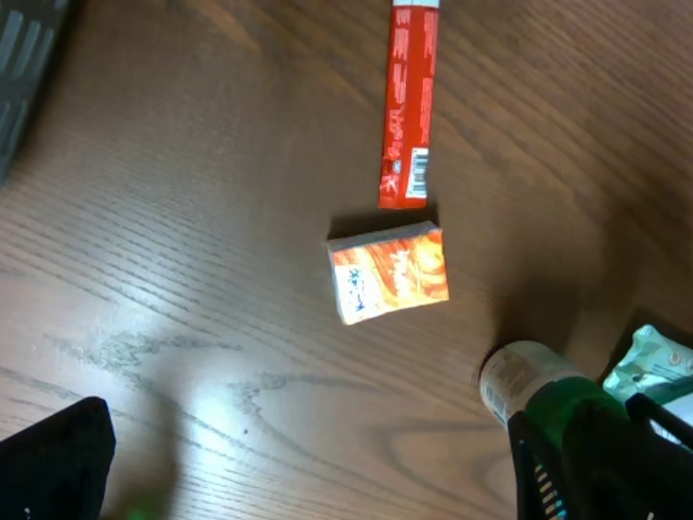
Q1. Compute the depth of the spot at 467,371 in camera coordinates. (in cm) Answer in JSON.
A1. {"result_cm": 36.9}

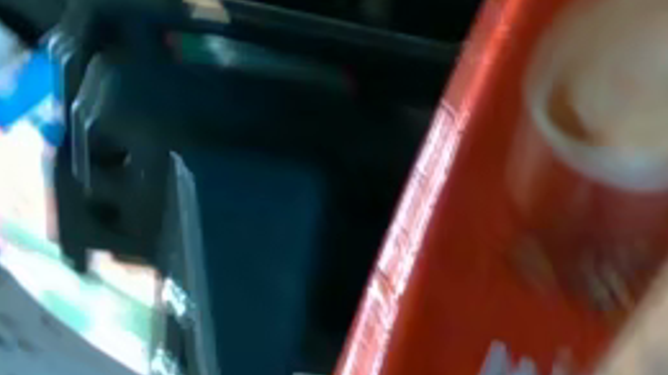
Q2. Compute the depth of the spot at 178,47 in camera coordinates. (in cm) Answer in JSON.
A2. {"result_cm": 12.7}

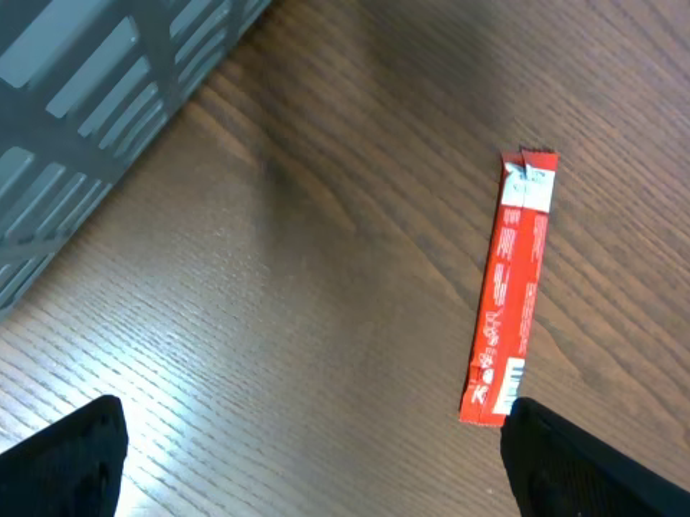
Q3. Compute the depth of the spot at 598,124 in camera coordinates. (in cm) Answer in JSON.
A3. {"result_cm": 28.8}

